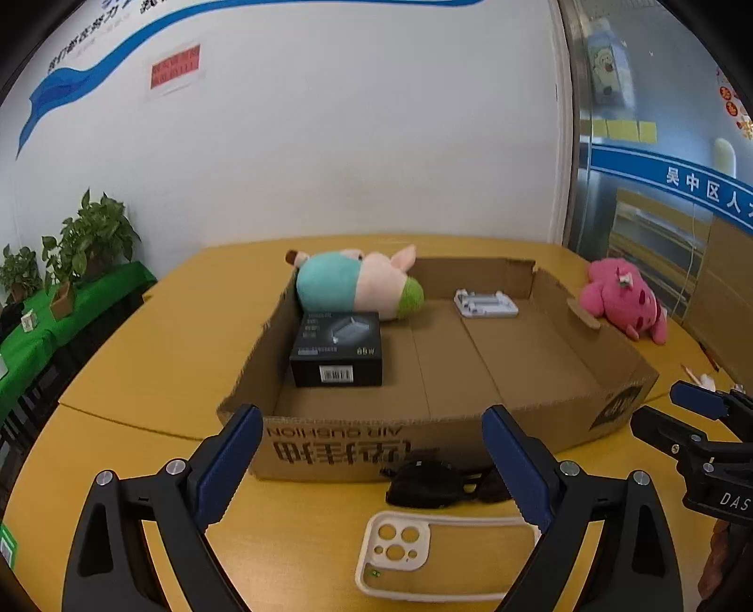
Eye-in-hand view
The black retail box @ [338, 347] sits 31.6 centimeters from the camera.
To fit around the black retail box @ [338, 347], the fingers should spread 9.8 centimeters.
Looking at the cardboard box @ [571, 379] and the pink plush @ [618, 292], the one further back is the pink plush.
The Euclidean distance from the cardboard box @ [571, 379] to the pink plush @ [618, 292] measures 25.7 centimeters.
